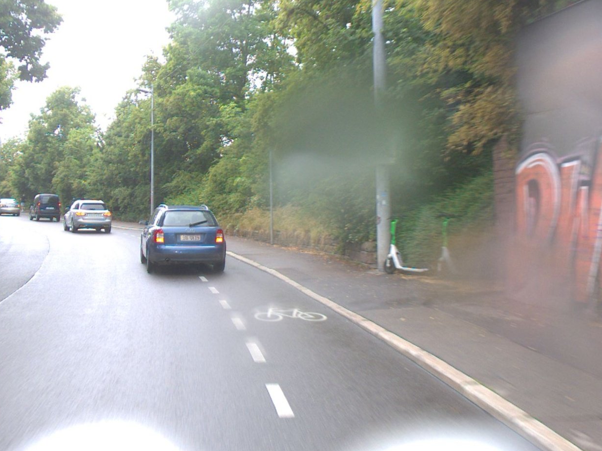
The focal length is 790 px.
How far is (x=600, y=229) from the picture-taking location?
9.25 metres

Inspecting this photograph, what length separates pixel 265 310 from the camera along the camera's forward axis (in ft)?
38.0

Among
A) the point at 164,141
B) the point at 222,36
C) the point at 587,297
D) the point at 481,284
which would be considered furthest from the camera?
the point at 164,141

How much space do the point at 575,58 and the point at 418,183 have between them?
22.4 ft

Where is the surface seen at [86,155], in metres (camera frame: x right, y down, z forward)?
(-17.54, -5.44, 63.42)

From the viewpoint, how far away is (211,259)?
1630cm

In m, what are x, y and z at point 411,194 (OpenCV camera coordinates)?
(2.50, -0.66, 17.92)

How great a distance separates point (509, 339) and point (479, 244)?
20.4ft

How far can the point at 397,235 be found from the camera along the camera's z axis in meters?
16.2

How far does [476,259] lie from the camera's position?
14.4 meters

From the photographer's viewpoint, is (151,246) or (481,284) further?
(151,246)

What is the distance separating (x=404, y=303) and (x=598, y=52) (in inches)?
163

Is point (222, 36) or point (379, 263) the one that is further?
point (222, 36)

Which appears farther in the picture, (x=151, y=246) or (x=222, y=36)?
(x=222, y=36)

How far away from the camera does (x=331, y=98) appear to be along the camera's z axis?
57.4 feet

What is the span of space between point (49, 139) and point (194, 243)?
185 feet

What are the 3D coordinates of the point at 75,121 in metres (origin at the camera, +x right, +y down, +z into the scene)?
(-19.48, -8.62, 67.03)

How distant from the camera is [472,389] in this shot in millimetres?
6502

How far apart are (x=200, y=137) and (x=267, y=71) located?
754cm

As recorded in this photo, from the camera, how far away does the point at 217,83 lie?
4362cm

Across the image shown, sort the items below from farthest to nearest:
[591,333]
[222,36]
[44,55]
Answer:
[222,36] → [44,55] → [591,333]

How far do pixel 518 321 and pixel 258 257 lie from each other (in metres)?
11.6

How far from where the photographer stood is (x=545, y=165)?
35.4ft
